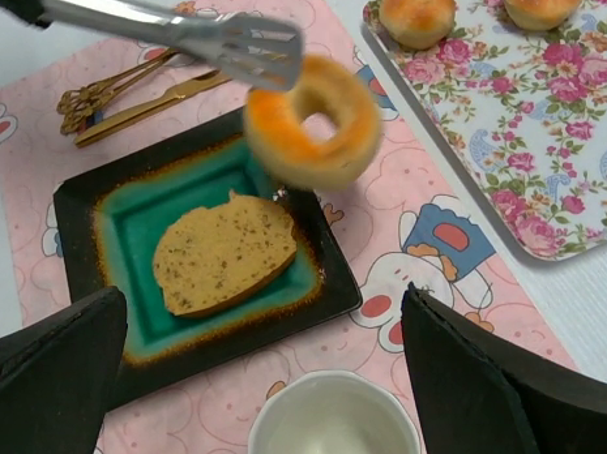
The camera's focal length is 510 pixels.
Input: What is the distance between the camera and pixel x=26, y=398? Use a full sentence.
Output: The camera sees pixel x=26, y=398 at a depth of 8.7cm.
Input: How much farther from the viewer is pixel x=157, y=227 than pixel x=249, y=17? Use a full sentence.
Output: Behind pixel x=249, y=17, at a greater camera distance, sits pixel x=157, y=227, by 10.2cm.
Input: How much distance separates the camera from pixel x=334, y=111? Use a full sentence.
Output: The camera depth at pixel x=334, y=111 is 33.1cm.
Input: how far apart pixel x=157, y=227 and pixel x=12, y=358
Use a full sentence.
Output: Pixel x=12, y=358 lies at a distance from pixel x=157, y=227 of about 34.2cm.
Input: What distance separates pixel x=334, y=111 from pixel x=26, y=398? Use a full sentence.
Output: Measured point to point, pixel x=334, y=111 and pixel x=26, y=398 are 27.4cm apart.
